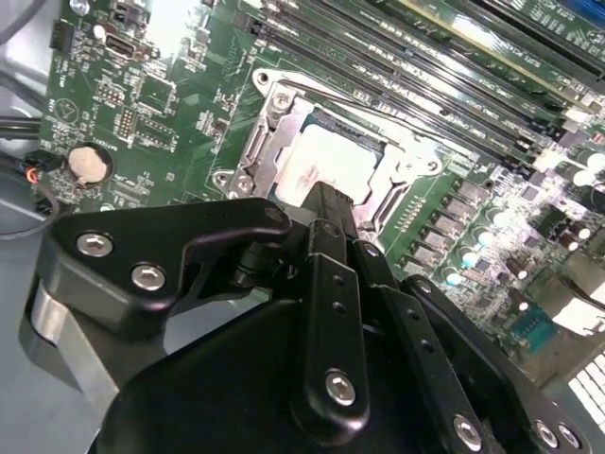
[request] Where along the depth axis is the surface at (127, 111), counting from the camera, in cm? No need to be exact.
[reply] around 19 cm
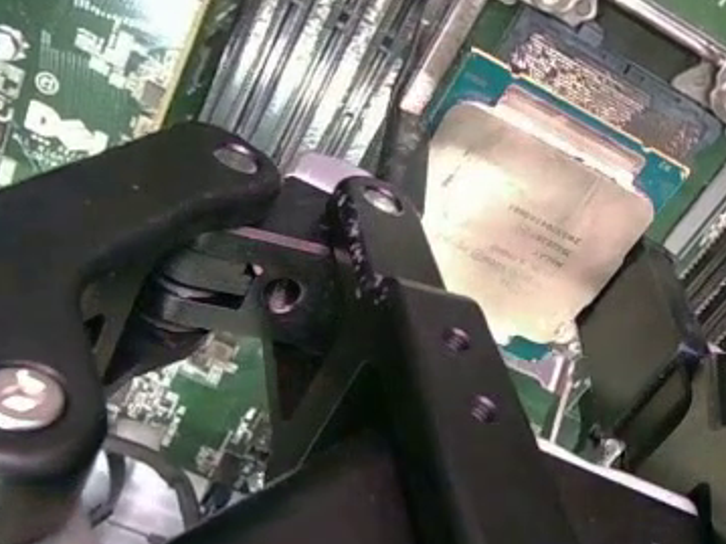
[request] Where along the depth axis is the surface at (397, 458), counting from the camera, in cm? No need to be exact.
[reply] around 8 cm
